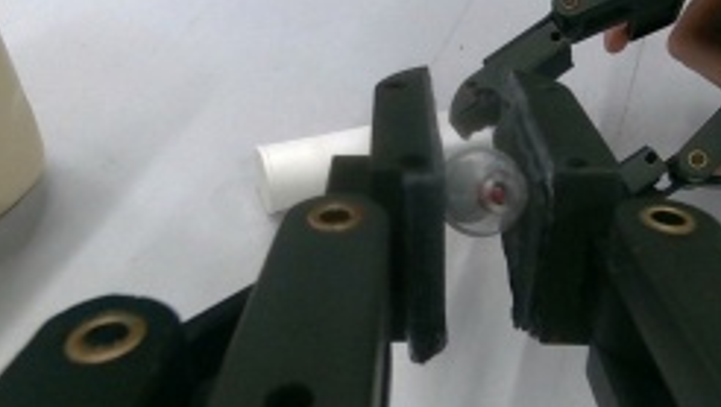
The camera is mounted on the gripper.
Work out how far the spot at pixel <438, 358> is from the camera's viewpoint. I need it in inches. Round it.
About 8 in.
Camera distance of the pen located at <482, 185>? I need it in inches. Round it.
Close to 4 in.
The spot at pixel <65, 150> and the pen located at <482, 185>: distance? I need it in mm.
It comes to 199 mm.
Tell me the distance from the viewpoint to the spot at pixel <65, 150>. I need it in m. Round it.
The spot at pixel <65, 150> sits about 0.25 m away.
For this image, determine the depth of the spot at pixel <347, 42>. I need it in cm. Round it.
About 30 cm from the camera.
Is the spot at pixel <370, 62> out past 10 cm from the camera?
yes
